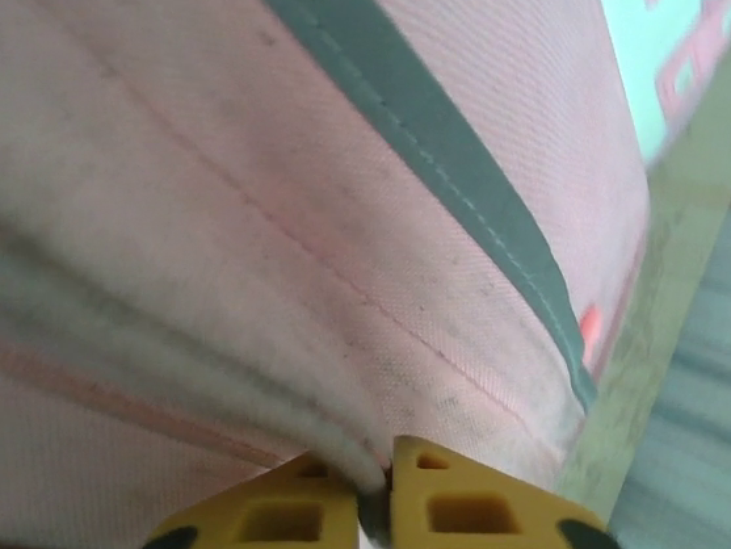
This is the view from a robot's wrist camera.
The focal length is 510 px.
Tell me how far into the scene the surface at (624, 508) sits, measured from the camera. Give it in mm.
682 millimeters.
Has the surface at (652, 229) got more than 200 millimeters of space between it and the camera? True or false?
True.
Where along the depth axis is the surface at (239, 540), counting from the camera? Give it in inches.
2.5 inches.
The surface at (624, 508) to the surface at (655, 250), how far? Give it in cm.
39.6 centimeters.
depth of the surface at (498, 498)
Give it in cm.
7.0 centimeters.
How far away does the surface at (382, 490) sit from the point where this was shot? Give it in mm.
78 millimeters.
